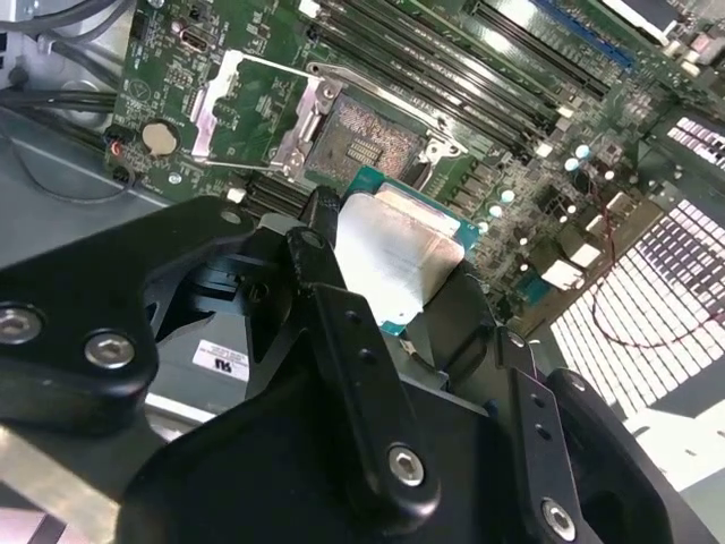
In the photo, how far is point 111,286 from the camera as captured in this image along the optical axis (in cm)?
7.0

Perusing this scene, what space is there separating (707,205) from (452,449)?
0.24 meters

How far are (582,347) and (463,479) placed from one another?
0.23 metres

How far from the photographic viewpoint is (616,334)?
25.4 centimetres

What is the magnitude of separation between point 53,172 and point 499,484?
297 mm

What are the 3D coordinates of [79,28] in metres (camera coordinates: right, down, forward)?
(-0.160, -0.137, 0.253)

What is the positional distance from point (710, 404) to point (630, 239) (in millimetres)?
110

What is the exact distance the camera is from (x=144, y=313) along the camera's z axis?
69 mm

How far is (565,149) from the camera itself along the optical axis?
0.27m

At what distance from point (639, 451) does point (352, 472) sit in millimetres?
72

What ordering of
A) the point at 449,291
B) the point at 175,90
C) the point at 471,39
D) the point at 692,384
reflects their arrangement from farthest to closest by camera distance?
the point at 175,90, the point at 471,39, the point at 692,384, the point at 449,291

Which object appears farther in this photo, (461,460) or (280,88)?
(280,88)

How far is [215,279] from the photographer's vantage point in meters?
0.10

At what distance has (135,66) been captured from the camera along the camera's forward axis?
0.25 m

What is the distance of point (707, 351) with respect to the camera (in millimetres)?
204

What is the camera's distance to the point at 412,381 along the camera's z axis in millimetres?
90

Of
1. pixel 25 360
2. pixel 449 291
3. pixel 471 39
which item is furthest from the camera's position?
pixel 471 39

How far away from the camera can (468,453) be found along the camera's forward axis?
0.08 m

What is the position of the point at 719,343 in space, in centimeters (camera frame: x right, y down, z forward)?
(16.3, 3.4, 20.1)

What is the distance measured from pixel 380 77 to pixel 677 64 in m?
0.14

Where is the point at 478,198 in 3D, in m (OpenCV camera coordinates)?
(0.077, -0.046, 0.293)

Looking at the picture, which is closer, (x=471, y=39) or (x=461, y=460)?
(x=461, y=460)

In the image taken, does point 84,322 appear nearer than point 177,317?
Yes
